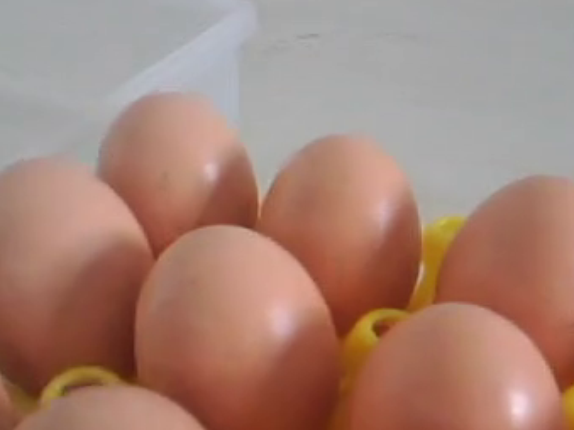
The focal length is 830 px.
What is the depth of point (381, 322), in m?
0.180
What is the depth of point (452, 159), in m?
0.337
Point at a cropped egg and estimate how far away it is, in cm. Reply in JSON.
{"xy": [339, 205], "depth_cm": 19.1}
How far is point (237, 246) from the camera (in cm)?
16.5
